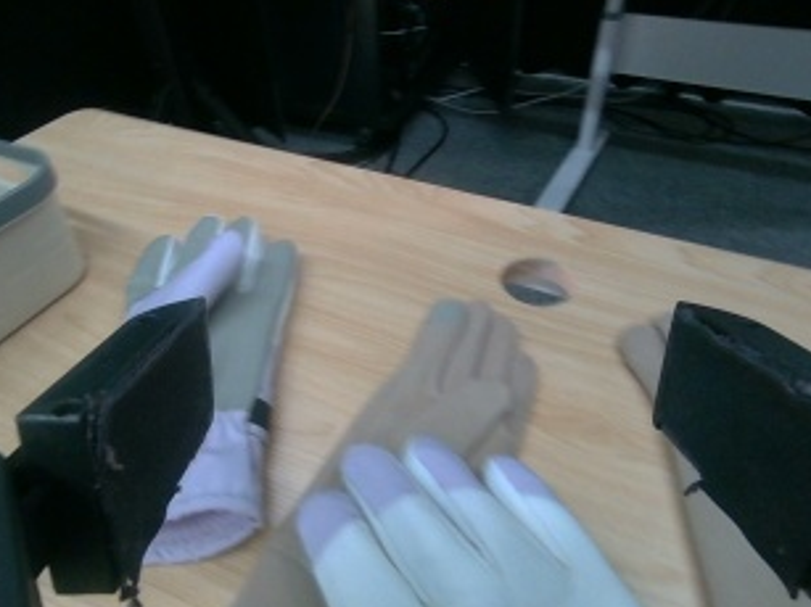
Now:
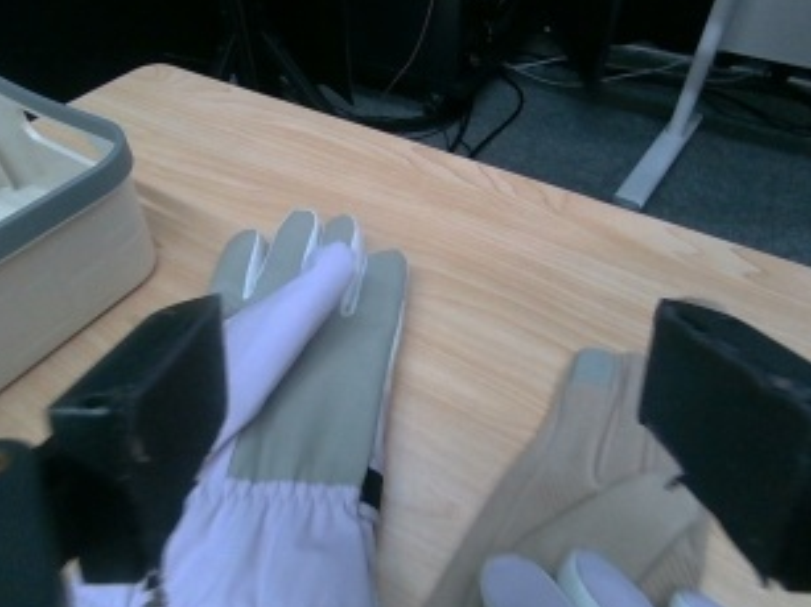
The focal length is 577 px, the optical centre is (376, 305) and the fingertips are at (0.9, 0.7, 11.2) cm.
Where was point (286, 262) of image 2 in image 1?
[192, 255]
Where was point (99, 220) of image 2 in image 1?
[27, 230]
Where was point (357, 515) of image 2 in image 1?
[246, 431]
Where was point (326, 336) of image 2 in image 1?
[224, 308]
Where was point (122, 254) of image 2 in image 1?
[52, 260]
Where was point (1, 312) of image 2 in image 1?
out of view
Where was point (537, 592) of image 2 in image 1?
[380, 464]
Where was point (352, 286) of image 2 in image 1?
[248, 269]
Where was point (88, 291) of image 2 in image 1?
[23, 293]
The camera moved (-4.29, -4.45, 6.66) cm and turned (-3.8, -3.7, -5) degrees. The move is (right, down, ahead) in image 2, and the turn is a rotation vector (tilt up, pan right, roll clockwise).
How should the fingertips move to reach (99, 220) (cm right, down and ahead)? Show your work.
Same point in image 1: (27, 230)
Lens distortion: small
With the camera's turn undone = (27, 230) rotated by (3.8, 3.7, 5) degrees = (81, 166)
Disparity in y = 166 - 220 = -54 px
Pixels from centre = 166 - 305 = -139 px
Depth = (focal length * move down - pixels from centre * move ahead) / disparity = (577 * (-4.45) - (-139) * 6.66) / (-54) = (-2567.65 - (-925.74)) / (-54) = -1641.91 / (-54) = 30.4 cm
Right of the camera = (x - centre x) * depth / focal length = (99 - 376) * 30.4 / 577 = -14.6 cm
Down from the camera = (y - centre y) * depth / focal length = (220 - 305) * 30.4 / 577 = -4.5 cm
From the fingertips = (right, down, depth) - fingertips = (-14.6, -4.5, 30.4) - (0.9, 0.7, 11.2) = (-15.5, -5.2, 19.2) cm
Between the fingers? no
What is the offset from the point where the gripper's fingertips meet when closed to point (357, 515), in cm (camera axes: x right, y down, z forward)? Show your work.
Same point in image 1: (246, 431)
Lens distortion: small
With the camera's turn undone = (246, 431) rotated by (3.8, 3.7, 5) degrees = (277, 380)
Disparity in y = 380 - 515 = -135 px
Pixels from centre = 380 - 305 = 75 px
Depth = (focal length * move down - pixels from centre * move ahead) / disparity = (577 * (-4.45) - 75 * 6.66) / (-135) = (-2567.65 - 499.5) / (-135) = -3067.15 / (-135) = 22.7 cm
Right of the camera = (x - centre x) * depth / focal length = (357 - 376) * 22.7 / 577 = -0.7 cm
Down from the camera = (y - centre y) * depth / focal length = (515 - 305) * 22.7 / 577 = 8.3 cm
From the fingertips = (right, down, depth) - fingertips = (-0.7, 8.3, 22.7) - (0.9, 0.7, 11.2) = (-1.6, 7.6, 11.5) cm
Between the fingers? no
